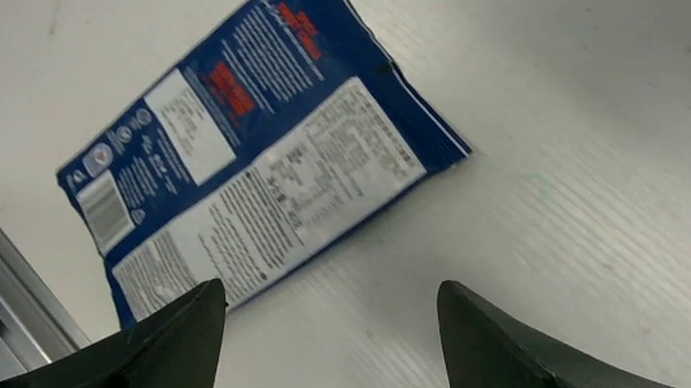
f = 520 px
Question: longest dimension the small blue packet at column 286, row 132
Answer: Approximately 18.8 centimetres.

Question: the depth at the small blue packet at column 286, row 132?
Answer: Around 24.9 centimetres.

